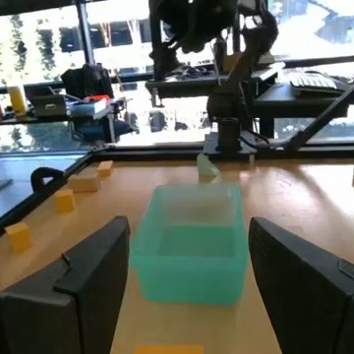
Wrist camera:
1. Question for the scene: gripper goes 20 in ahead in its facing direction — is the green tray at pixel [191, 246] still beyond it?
no
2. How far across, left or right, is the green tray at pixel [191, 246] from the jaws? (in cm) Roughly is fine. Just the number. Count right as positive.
3
